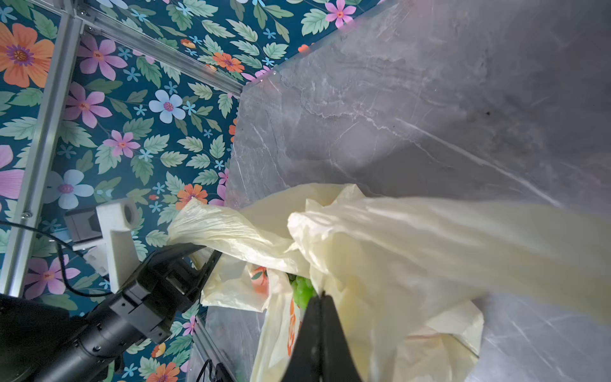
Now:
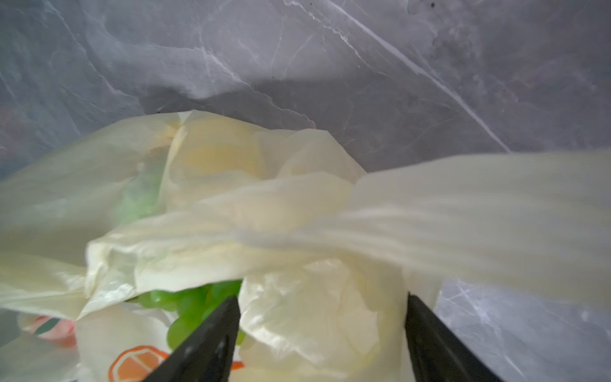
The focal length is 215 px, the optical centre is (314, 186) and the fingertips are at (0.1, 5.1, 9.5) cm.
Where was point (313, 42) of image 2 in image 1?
[396, 149]
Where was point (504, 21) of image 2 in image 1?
[564, 115]
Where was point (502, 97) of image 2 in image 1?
[578, 180]
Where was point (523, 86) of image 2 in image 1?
[602, 169]
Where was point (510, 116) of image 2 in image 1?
[592, 196]
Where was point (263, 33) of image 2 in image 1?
[364, 147]
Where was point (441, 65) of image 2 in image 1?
[504, 156]
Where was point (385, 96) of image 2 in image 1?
[454, 183]
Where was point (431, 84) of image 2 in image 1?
[495, 172]
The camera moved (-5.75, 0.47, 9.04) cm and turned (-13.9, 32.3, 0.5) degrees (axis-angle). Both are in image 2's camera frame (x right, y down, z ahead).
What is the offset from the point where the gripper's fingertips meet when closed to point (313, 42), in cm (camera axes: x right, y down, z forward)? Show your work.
Match in image 1: (396, 149)
Lens distortion: small, but non-square pixels can throw off triangulation
Depth by eye ≈ 20.1 cm
Right of the camera ≈ -0.1 cm
Down from the camera ≈ -12.6 cm
Offset = (right, down, depth) - fingertips = (-0.1, -12.6, 20.1) - (0.1, 5.1, 9.5) = (-0.2, -17.7, 10.6) cm
Between the fingers? no
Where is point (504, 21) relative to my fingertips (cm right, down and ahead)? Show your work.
Match in image 1: (564, 115)
Lens distortion: small
With the camera's turn undone = (564, 115) rotated by (13.9, -32.3, -0.5) degrees = (389, 86)
Shift in x = 389 - 504 = -115 px
Pixels from centre = 389 - 314 = 75 px
Depth = (focal length * move right - pixels from centre * move ahead) / shift = (215 * (-5.75) - 75 * 9.04) / (-115) = (-1236.25 - 678) / (-115) = -1914.25 / (-115) = 16.6 cm
Right of the camera ≈ 14.7 cm
Down from the camera ≈ -11.9 cm
Offset = (right, down, depth) - fingertips = (14.7, -11.9, 16.6) - (0.1, 5.1, 9.5) = (14.6, -17.0, 7.1) cm
Between the fingers? no
